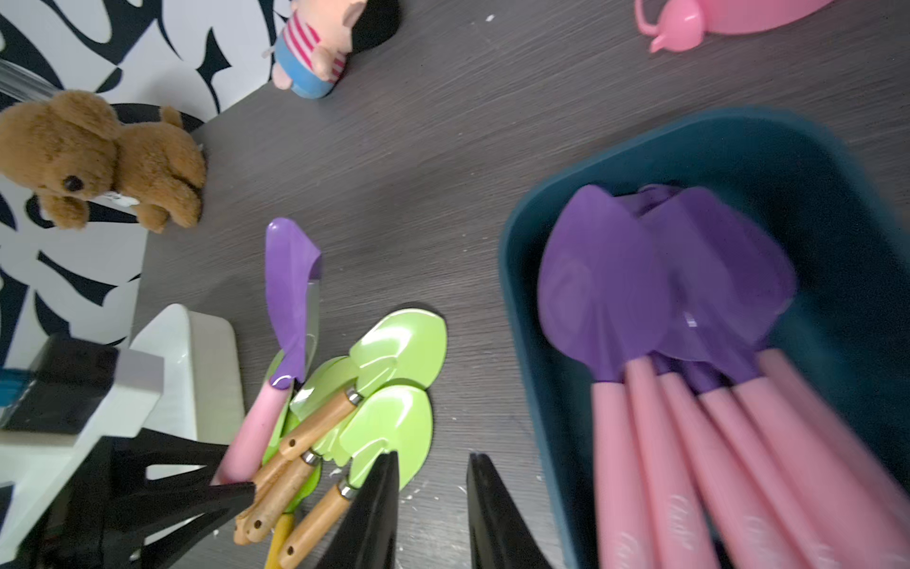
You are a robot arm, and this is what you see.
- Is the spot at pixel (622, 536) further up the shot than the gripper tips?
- No.
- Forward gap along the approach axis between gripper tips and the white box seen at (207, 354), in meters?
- Around 0.235 m.
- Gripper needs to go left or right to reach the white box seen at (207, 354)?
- Left.
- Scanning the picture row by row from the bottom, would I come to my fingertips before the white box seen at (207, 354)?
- Yes.
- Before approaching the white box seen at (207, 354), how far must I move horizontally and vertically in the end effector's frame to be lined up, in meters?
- Left 0.271 m, down 0.144 m.
